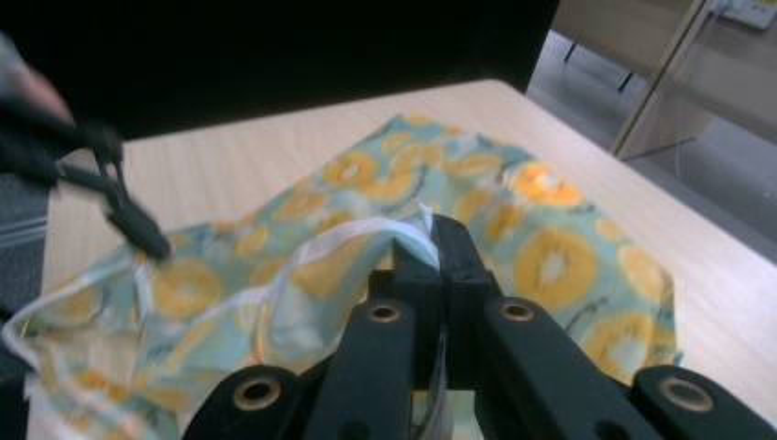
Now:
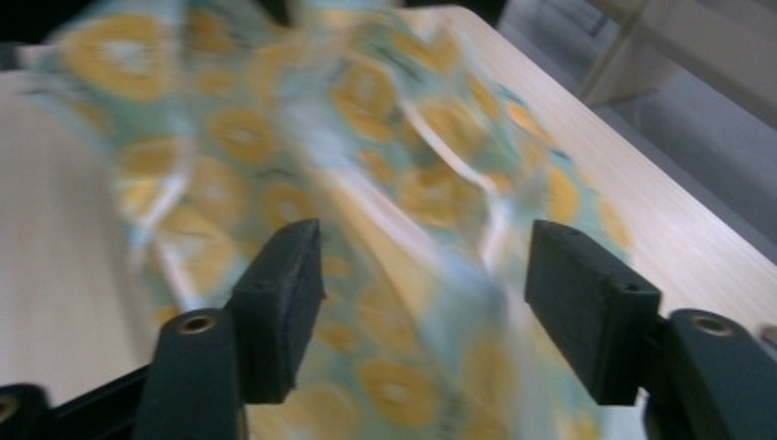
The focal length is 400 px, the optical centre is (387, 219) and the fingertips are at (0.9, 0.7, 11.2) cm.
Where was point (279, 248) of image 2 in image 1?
[400, 328]
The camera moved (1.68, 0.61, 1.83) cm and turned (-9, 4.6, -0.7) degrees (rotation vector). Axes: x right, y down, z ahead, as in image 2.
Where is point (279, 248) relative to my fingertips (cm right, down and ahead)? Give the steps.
Same point in image 1: (400, 328)
Lens distortion: small
Without the rotation = (400, 328) rotated by (9, -4.6, 0.7) degrees = (367, 263)
Shift in x = 367 − 279 = 88 px
Pixels from centre = 367 − 387 = -20 px
Depth = (focal length × move right − pixels from centre × move ahead) ÷ shift = (400 × 1.68 − (-20) × 1.83) ÷ 88 = (672 − (-36.6)) ÷ 88 = 708.6 ÷ 88 = 8.1 cm
Right of the camera = (x − centre x) × depth ÷ focal length = (279 − 387) × 8.1 ÷ 400 = -2.2 cm
Down from the camera = (y − centre y) × depth ÷ focal length = (248 − 219) × 8.1 ÷ 400 = 0.6 cm
Offset = (right, down, depth) − fingertips = (-2.2, 0.6, 8.1) − (0.9, 0.7, 11.2) = (-3.1, -0.1, -3.1) cm
Between the fingers? maybe
